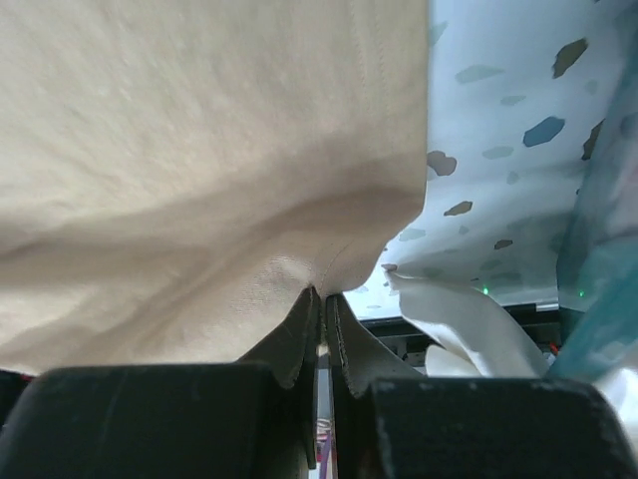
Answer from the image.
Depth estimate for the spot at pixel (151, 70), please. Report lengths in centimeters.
Approximately 13.5 cm.
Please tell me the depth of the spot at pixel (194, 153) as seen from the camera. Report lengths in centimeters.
Approximately 16.7 cm.
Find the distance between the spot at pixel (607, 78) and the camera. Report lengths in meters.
Approximately 0.130 m.
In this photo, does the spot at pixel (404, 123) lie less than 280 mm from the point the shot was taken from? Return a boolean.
True
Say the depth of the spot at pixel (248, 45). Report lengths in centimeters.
Approximately 12.6 cm.
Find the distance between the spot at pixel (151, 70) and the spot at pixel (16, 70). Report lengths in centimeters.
Approximately 4.8 cm.
